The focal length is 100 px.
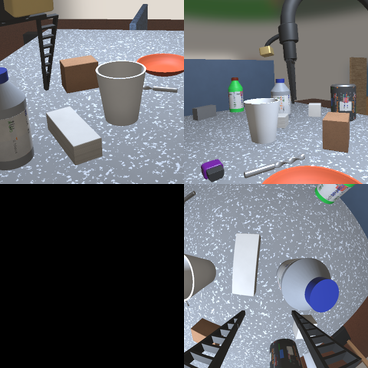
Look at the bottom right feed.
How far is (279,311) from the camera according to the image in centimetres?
22.1

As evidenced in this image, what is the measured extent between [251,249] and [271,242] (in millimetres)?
51

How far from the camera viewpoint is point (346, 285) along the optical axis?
0.225 metres

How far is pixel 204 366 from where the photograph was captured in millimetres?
249

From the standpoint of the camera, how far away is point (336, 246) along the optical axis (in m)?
0.209

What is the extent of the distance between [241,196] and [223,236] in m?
0.109

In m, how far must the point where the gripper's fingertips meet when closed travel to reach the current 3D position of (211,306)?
0.162

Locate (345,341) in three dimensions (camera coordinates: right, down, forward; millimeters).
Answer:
(976, 894, 972)

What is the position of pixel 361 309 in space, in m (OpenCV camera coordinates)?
(1.447, 0.550, 1.230)

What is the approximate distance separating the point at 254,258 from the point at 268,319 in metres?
0.144

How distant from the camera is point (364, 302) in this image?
47.95 inches

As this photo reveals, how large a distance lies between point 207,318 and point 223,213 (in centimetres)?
27.4

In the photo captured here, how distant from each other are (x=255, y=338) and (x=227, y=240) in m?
0.250

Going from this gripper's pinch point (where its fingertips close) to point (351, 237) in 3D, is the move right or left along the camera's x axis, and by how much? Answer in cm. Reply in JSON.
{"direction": "right", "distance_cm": 21.5}

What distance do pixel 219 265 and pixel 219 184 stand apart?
0.231 metres

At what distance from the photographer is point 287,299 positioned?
116mm

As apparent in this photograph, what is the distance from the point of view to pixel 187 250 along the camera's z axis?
18.6cm

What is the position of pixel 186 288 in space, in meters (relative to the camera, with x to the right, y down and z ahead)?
(-0.177, 0.025, 0.145)

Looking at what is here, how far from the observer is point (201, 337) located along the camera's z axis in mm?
160

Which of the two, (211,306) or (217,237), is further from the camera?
(211,306)

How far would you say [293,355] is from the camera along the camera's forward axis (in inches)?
6.81

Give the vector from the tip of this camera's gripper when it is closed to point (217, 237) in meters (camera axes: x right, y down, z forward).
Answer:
(-0.119, -0.145, 0.036)
